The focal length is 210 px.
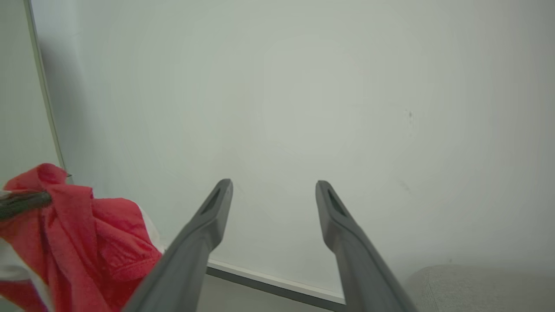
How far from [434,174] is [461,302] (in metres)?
0.250

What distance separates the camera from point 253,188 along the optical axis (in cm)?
61.2

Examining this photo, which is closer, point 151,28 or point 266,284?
point 151,28

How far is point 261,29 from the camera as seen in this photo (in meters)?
0.475

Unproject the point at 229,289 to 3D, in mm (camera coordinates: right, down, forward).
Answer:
(-161, 401, 722)

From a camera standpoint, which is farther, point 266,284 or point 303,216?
point 266,284

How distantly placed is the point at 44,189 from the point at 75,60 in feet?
2.702

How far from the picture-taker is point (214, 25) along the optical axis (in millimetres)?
507

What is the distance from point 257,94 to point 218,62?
5.22 inches

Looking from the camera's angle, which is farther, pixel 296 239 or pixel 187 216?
pixel 187 216

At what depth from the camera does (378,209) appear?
0.510 m

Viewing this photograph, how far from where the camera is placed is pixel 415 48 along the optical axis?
0.391 meters

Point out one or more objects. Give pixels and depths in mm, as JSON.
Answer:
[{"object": "held clothing", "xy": [74, 233], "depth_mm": 182}]

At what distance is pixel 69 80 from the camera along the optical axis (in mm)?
738

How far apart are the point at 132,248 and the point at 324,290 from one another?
59.1 cm

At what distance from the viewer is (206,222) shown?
0.079 m

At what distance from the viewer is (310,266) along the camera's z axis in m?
0.629

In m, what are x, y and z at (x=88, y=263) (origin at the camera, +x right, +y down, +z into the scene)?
(-0.172, 0.083, 0.187)
